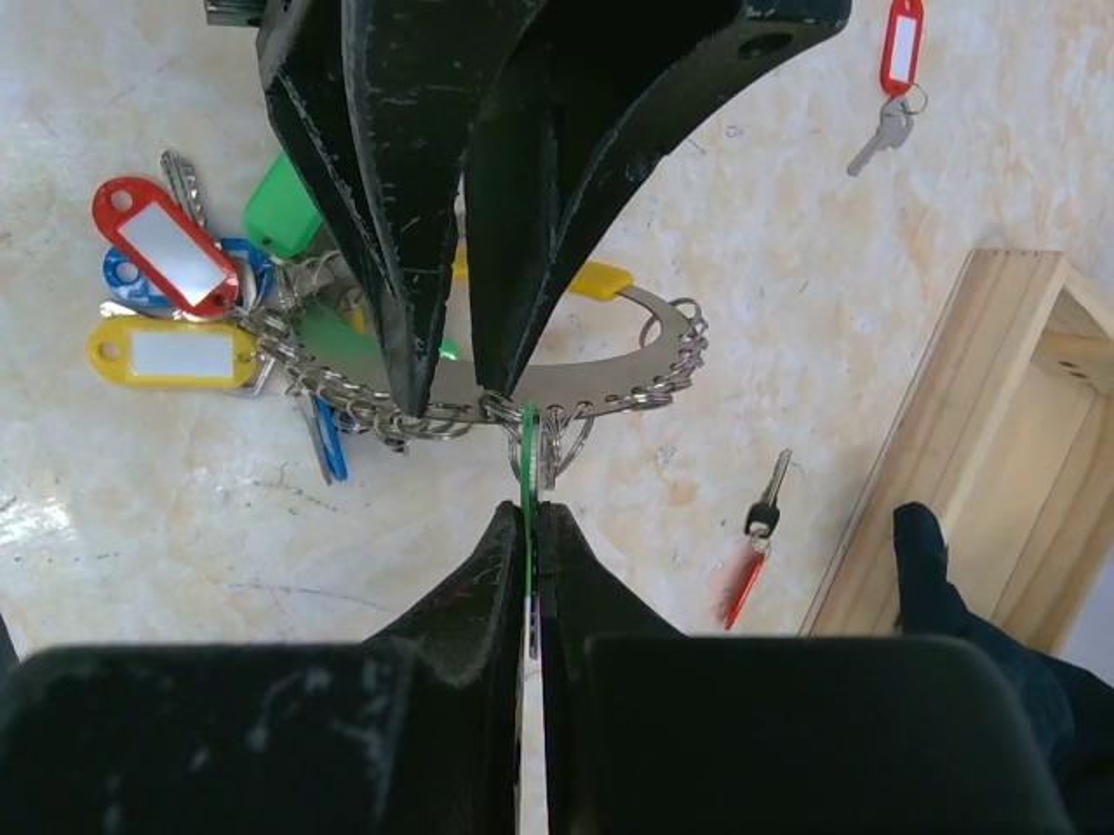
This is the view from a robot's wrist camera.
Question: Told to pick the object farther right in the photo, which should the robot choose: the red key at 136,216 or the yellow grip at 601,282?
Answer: The yellow grip.

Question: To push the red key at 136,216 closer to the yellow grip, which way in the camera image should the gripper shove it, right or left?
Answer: Right.

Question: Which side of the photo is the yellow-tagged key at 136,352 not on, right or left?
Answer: Right.

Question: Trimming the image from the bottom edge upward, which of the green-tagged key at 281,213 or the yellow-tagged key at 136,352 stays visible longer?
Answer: The green-tagged key.

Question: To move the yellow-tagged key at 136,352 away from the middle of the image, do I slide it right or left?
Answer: Left.

